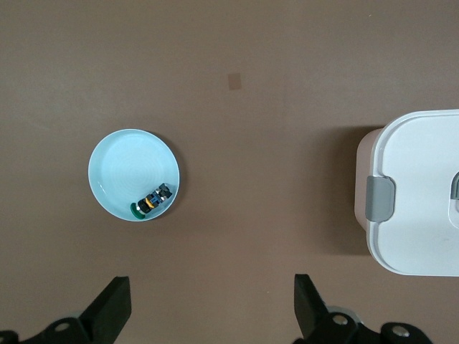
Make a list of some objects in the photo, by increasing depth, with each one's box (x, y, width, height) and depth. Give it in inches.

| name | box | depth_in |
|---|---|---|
| white storage box | [355, 110, 104, 166] | 14.9 |
| small toy figure | [131, 183, 41, 36] | 21.0 |
| light blue plate | [88, 129, 91, 92] | 21.8 |

